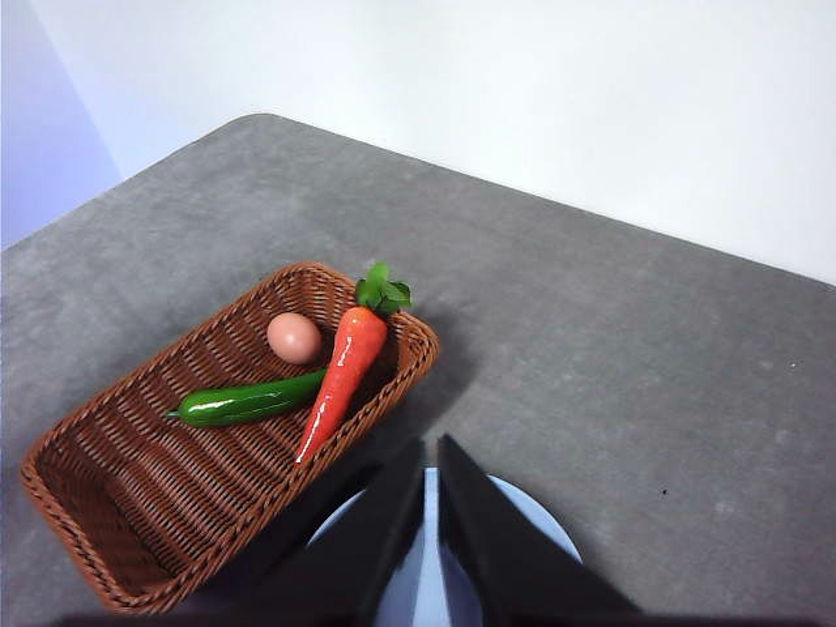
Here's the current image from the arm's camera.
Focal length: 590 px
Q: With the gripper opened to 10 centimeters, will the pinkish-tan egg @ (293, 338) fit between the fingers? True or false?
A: true
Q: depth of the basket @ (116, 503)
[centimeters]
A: about 46.4 centimeters
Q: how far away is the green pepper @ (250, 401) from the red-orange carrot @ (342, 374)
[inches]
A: about 3.3 inches
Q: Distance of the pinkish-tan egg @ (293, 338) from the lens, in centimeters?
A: about 52.7 centimeters
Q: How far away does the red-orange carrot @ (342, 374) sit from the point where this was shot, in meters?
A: about 0.471 meters
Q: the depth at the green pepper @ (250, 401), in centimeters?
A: about 48.6 centimeters
